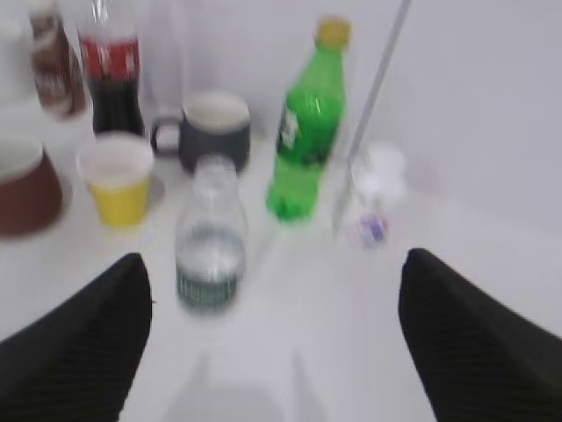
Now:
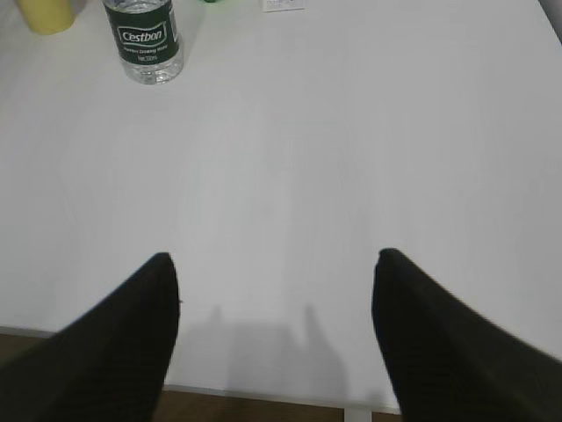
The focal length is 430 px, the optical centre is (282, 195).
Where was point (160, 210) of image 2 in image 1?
out of view
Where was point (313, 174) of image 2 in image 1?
out of view
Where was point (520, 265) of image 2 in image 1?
out of view
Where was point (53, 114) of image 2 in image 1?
hidden
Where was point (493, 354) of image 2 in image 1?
on the gripper
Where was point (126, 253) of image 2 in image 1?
out of view
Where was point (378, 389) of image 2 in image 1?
out of view
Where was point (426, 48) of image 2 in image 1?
hidden
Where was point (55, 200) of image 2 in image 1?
out of view
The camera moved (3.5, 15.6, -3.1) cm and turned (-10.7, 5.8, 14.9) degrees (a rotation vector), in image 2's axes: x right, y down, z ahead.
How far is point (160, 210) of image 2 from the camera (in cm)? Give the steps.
Match in image 1: out of view, so can't triangulate
Depth by eye ~ 32.6 cm
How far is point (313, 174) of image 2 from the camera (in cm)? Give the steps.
Match in image 1: out of view, so can't triangulate
Depth by eye ~ 35.3 cm
